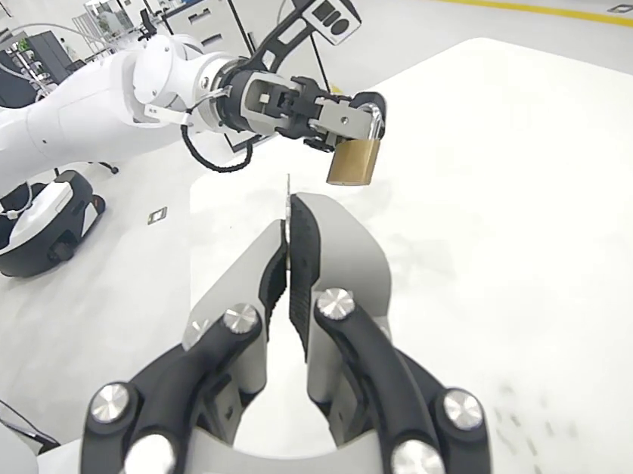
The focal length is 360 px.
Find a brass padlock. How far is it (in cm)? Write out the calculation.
Pixel: (355, 158)
Edges: (341, 141), (378, 151)
Size in the image = √((378 − 341)² + (151 − 141)²) = 38 px
Physical size ≈ 2.8 cm
Depth = focal length × physical size ÷ size in the image = 360 × 2.8 ÷ 38 = 26.5 cm
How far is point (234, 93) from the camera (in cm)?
32.8
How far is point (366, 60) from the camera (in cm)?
276.0
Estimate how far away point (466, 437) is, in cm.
6.5
